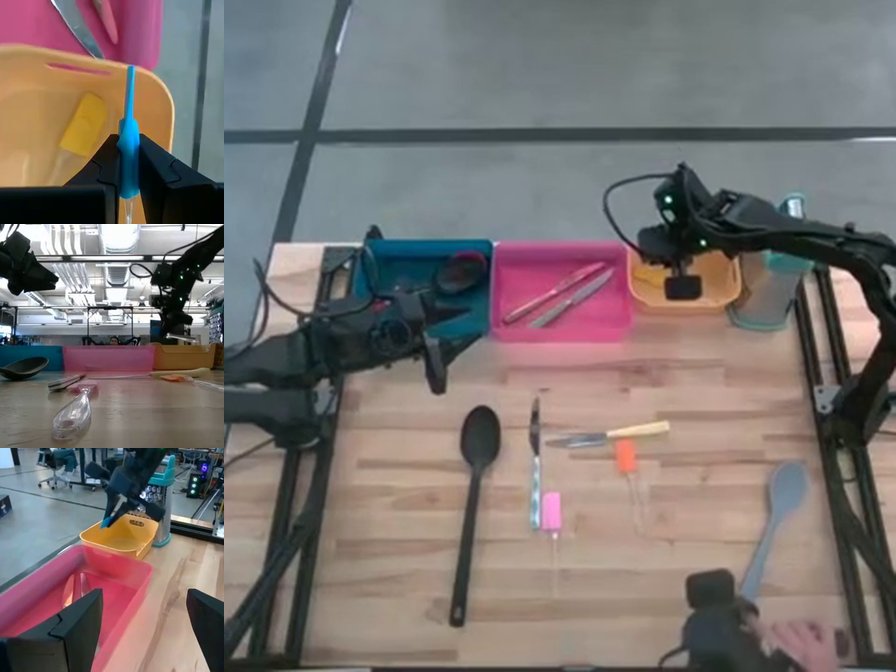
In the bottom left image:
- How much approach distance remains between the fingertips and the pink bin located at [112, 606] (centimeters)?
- 24.4 cm.
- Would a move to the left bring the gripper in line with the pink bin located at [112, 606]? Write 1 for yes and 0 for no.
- 1
